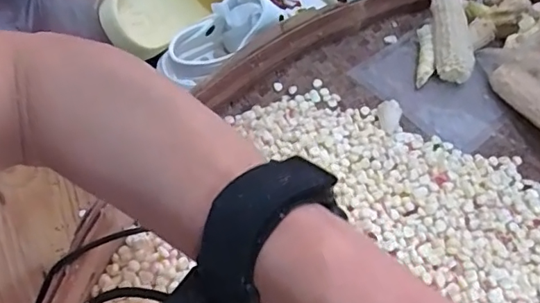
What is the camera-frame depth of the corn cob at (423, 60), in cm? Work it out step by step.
Opposite edges: (426, 23), (424, 85)
Real size parallel to the image plane ≈ 7.2 cm
Size in the image = sqrt((426 - 424)^2 + (85 - 23)^2) = 62 px
Focal length ≈ 520 px
Distance from the camera = focal length * real size / size in the image = 520 * 7.2 / 62 = 60.4 cm
